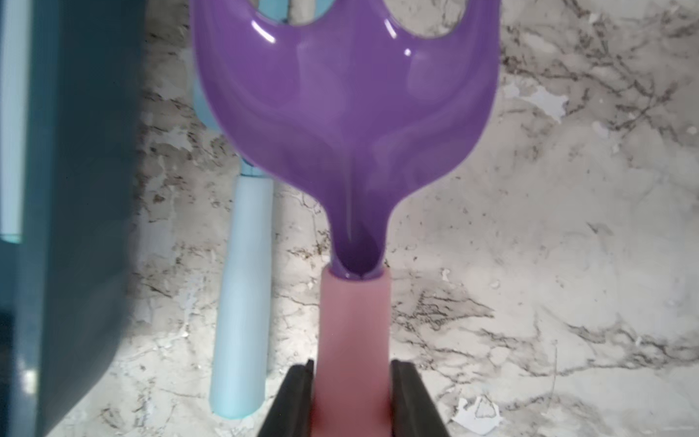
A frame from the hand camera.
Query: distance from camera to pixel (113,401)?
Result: about 172 millimeters
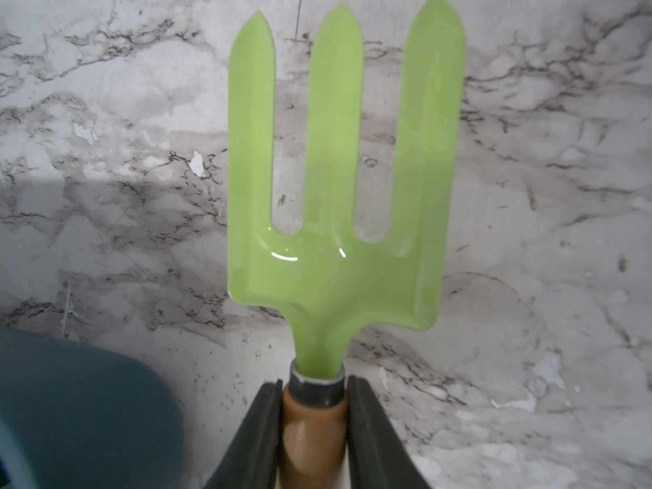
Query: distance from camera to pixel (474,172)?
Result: about 121 millimeters
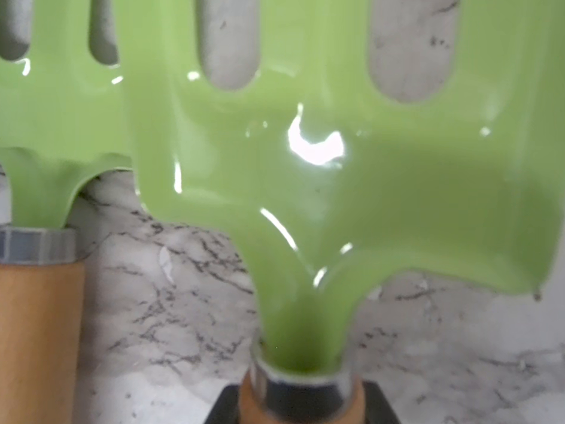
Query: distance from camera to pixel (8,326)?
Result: about 94 millimeters
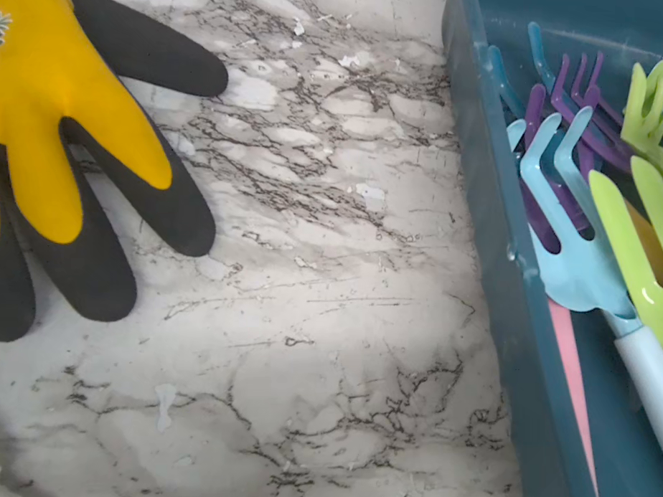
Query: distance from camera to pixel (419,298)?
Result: about 222 millimeters
